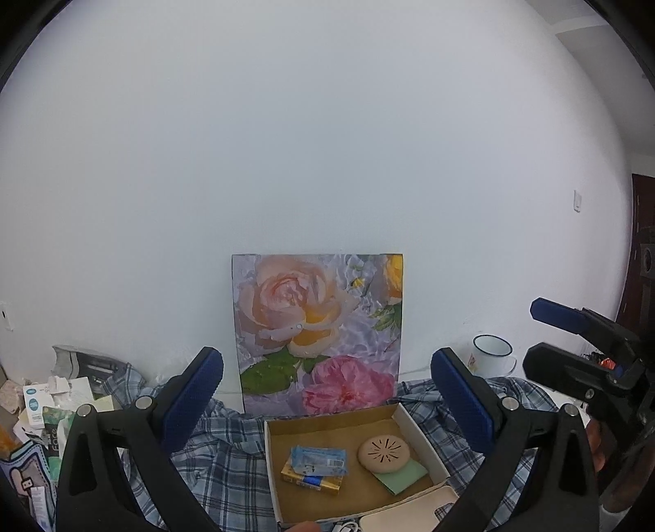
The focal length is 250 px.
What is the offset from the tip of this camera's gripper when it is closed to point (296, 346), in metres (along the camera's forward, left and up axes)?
(0.278, 0.051, -0.082)

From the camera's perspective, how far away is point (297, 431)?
35.9cm

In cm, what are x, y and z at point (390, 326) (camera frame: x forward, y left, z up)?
(43.8, -11.5, -9.1)

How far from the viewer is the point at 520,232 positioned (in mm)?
537

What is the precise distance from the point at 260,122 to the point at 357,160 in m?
0.178

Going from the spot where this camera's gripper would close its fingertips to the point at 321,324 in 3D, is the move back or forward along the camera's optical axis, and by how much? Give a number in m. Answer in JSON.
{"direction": "forward", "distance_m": 0.285}

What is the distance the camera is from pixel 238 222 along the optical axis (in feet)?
1.259

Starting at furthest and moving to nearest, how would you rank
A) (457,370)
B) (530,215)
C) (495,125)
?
(530,215) > (495,125) > (457,370)

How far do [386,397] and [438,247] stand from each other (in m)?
0.319

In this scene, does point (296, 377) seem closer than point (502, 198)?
Yes

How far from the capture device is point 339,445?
344mm

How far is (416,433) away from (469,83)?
763mm

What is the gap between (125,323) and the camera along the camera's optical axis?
0.368 m

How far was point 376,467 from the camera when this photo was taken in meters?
0.282

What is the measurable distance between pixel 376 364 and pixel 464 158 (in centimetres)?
47.0

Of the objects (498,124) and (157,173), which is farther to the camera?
(498,124)

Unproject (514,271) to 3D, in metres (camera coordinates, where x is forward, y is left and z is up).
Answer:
(0.561, -0.522, 0.012)

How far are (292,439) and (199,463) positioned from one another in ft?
0.520

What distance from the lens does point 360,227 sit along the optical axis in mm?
432

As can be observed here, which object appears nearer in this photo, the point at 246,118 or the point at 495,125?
the point at 246,118

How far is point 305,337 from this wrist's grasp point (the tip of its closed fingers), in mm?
291

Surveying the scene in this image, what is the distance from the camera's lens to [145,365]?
395 millimetres

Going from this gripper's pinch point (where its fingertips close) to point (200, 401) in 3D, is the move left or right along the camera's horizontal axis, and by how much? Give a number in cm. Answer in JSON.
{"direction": "left", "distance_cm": 5.1}

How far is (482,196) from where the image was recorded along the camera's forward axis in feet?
1.576

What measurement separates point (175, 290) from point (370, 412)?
0.399 m

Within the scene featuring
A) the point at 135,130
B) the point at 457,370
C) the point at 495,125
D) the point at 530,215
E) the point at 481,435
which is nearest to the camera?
the point at 481,435

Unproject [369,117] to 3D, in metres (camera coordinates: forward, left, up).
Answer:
(0.387, -0.078, 0.289)
